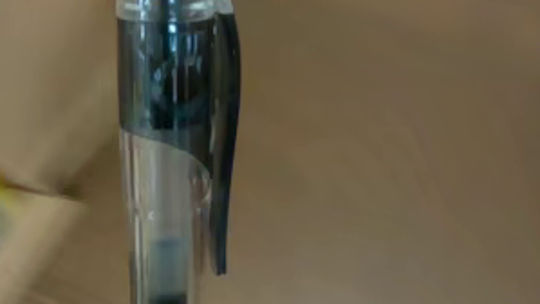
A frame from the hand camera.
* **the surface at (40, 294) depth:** 340 mm
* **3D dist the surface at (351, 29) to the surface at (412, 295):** 166 mm
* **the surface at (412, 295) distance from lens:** 365 mm
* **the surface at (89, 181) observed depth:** 350 mm
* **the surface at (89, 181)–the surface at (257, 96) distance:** 116 mm
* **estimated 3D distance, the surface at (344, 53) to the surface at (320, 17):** 27 mm
